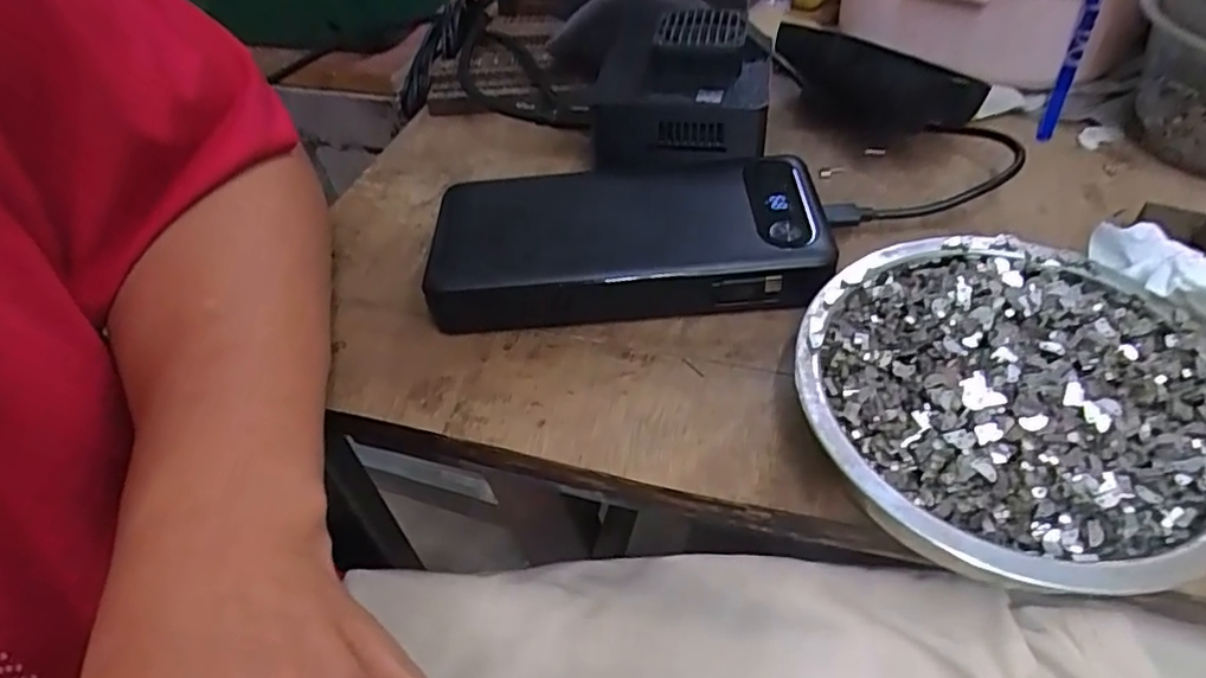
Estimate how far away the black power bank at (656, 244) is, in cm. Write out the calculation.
Endpoints: (425, 267), (833, 236)
Physical span ≈ 16.5 cm
Span in the image = √((833 - 425)² + (267 - 236)²) = 409 px
Focal length ≈ 700 px
Depth = focal length × physical span / span in the image = 700 × 16.5 / 409 = 28.2 cm
